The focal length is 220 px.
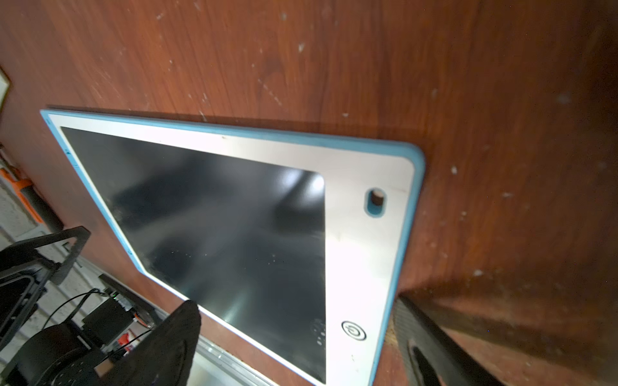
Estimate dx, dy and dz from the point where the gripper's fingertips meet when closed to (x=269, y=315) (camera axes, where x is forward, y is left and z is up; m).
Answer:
(0.060, 0.022, -0.033)

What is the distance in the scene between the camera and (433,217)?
6.8 cm

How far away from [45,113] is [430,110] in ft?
0.884

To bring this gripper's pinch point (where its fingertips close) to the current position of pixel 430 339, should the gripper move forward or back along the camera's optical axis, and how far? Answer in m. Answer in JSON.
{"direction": "back", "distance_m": 0.025}

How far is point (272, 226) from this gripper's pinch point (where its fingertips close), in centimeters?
3.8

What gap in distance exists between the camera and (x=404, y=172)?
0.212 ft

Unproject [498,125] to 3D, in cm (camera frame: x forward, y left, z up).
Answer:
(5.1, -4.7, 1.4)

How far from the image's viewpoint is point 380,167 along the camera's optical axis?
0.220ft

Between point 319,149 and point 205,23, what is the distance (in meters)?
0.056

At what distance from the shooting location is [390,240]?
0.078 metres

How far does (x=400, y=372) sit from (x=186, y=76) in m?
0.173

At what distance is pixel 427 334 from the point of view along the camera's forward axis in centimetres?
7.2

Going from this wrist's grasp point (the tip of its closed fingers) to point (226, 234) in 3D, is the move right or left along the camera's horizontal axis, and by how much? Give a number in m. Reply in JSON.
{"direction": "left", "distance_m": 0.045}

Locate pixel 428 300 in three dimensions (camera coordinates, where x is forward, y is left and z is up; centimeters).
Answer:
(8.5, -5.1, -4.0)

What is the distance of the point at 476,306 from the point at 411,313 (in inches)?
0.84

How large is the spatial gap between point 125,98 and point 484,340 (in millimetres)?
193

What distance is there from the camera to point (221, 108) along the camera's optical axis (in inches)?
3.47

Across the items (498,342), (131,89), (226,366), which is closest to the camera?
(498,342)

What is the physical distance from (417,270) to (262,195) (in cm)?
6.9

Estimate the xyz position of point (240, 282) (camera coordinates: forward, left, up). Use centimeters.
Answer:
(15.3, 4.1, -6.1)

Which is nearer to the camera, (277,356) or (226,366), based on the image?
(277,356)

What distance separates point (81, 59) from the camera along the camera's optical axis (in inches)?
4.66

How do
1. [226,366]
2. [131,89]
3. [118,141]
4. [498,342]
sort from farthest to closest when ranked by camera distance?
[226,366] > [118,141] > [131,89] > [498,342]

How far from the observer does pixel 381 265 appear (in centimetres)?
8.6

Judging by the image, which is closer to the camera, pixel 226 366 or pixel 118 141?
pixel 118 141

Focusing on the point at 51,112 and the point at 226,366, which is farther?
the point at 226,366

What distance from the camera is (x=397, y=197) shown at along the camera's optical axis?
0.228 feet
